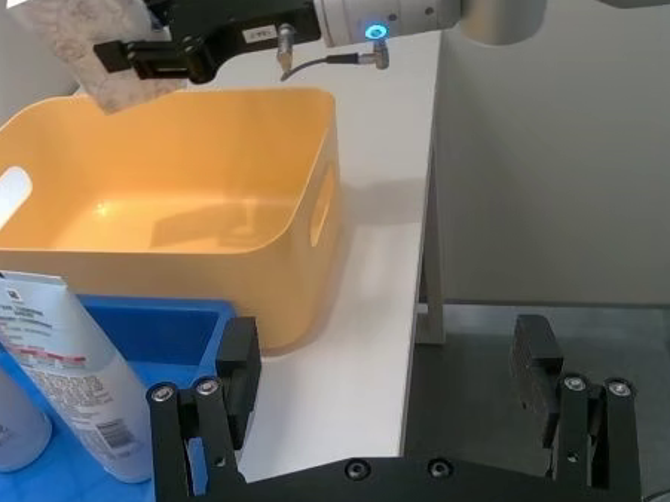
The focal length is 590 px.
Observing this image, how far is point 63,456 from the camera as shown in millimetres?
423

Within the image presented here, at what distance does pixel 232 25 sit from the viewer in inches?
14.47

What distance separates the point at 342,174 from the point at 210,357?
307mm

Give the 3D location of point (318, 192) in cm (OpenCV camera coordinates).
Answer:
(-1.2, -4.3, 43.7)

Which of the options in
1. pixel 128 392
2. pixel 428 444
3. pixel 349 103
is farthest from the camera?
pixel 428 444

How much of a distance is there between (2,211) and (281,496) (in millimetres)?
499

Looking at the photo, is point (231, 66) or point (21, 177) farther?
point (231, 66)

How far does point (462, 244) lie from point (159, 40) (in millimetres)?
794

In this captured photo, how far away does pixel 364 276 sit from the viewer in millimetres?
520

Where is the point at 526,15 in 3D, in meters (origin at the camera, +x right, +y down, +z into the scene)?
(0.119, -0.146, 0.360)

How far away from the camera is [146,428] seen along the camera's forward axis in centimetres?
36.9

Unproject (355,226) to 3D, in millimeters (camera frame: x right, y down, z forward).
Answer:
(21, -23, 570)

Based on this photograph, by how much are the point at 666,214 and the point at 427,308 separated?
1.551 ft

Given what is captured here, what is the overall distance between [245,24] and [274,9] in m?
0.02

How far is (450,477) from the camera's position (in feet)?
0.39

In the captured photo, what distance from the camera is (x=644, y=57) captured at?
0.80 m

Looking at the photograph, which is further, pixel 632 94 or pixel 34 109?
pixel 632 94

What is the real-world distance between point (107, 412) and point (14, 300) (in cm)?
8.8

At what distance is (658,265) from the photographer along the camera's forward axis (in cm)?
105.8

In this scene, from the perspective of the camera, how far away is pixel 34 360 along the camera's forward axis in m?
0.32

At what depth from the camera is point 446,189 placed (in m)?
1.00

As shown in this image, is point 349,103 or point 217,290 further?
point 349,103

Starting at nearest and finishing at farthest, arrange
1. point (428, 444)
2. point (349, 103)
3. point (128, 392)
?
point (128, 392) → point (349, 103) → point (428, 444)
